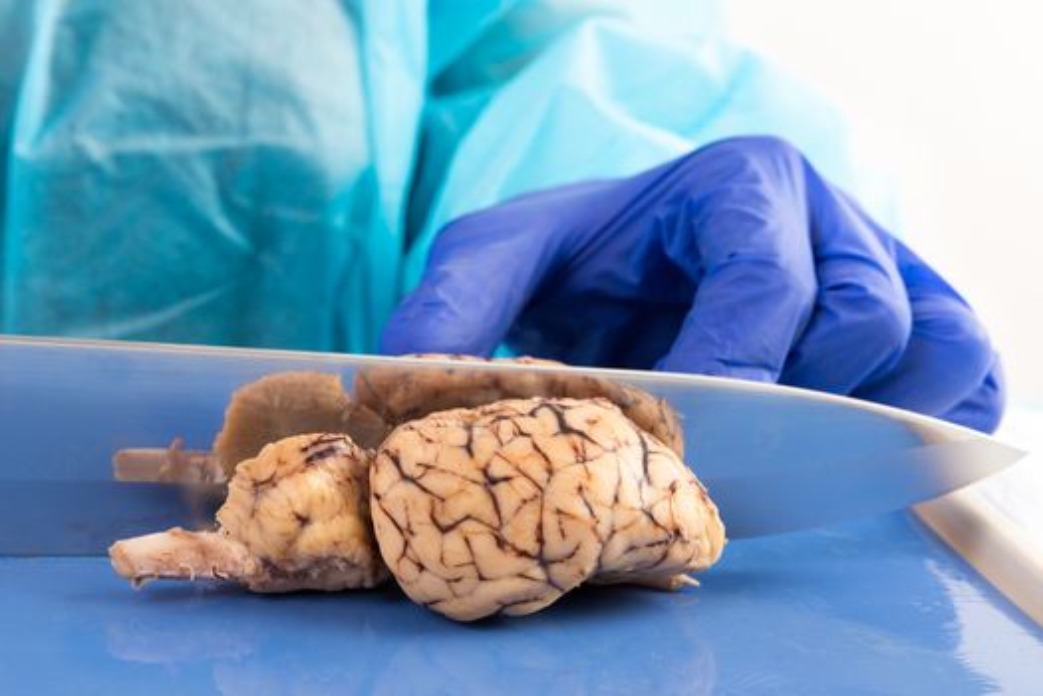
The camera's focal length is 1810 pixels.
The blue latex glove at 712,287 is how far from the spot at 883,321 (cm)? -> 4.1
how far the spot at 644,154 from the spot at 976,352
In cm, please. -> 13.4
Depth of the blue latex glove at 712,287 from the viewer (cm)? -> 41.9
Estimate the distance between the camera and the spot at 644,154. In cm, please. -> 53.7
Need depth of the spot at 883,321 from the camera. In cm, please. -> 42.1
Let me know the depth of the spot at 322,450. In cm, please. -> 30.3
